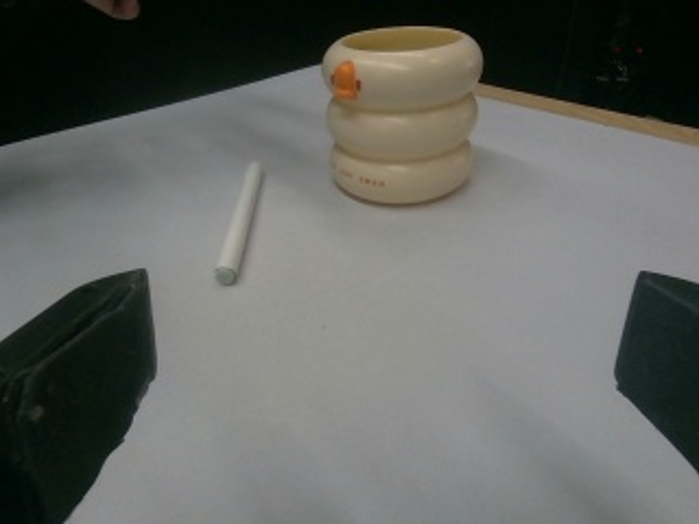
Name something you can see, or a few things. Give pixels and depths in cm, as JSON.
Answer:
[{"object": "stick", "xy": [239, 221], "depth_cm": 31.3}, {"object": "holder", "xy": [403, 116], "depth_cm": 29.2}]

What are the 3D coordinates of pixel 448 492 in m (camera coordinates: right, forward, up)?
(0.034, 0.165, -0.080)

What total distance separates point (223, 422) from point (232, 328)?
0.186 ft

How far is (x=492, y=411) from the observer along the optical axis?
0.192 m

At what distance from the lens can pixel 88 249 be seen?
0.309 meters

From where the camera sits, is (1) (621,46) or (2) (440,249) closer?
(2) (440,249)

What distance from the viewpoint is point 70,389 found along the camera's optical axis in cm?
6.4

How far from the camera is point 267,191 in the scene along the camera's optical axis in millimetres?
364

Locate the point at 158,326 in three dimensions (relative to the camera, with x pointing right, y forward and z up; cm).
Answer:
(-9.9, 24.3, -3.3)

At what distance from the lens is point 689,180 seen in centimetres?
33.8

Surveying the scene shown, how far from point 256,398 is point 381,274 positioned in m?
0.102

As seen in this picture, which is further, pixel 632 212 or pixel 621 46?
pixel 621 46

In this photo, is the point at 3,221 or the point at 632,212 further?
the point at 3,221

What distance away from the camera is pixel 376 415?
0.192 meters

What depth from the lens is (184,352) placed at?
228 mm

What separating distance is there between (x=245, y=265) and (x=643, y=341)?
0.756 feet

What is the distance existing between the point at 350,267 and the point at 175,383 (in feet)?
0.375

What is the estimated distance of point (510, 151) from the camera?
1.298 ft
